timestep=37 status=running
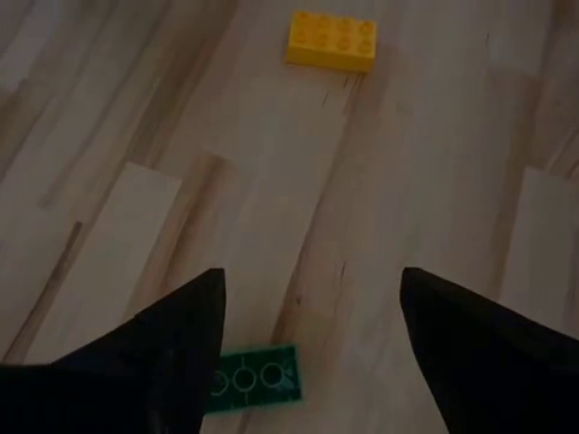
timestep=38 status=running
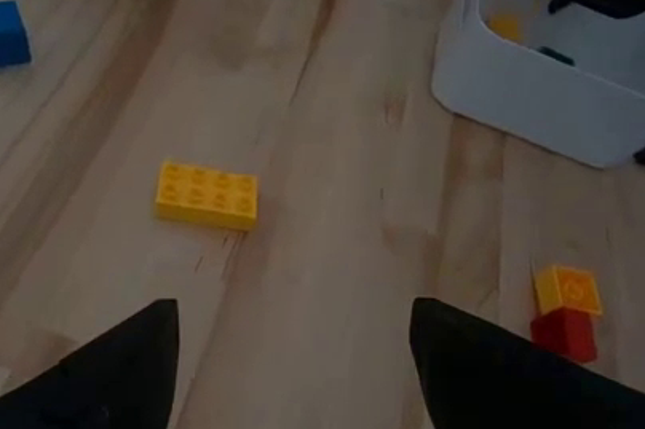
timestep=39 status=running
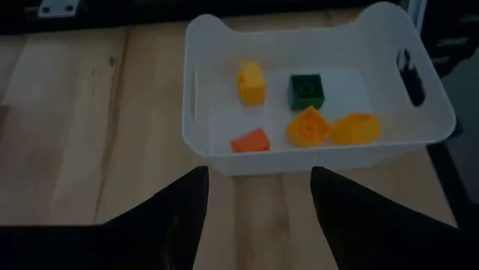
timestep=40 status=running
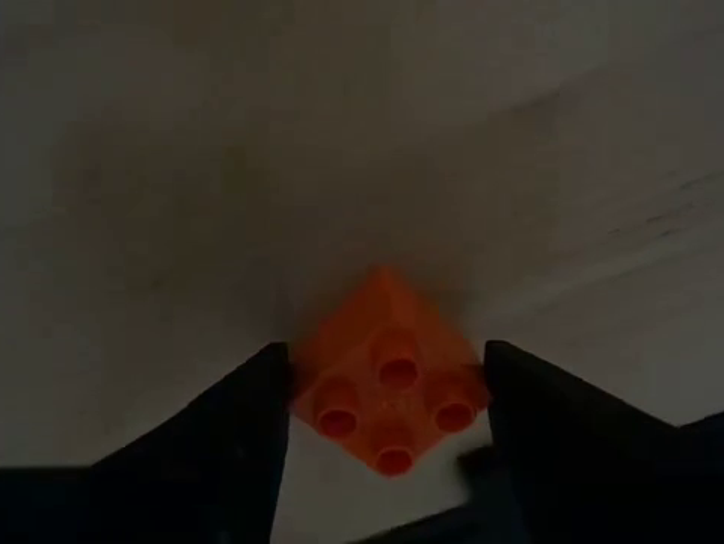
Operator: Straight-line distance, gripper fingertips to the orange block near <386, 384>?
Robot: Around 17 millimetres.
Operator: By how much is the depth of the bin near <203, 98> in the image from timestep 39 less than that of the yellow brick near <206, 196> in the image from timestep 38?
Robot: 66 millimetres.
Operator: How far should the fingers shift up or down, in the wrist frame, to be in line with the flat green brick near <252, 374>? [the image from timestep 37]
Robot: Down: 102 millimetres.
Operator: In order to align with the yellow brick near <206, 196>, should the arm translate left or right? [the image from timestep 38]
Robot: Left.
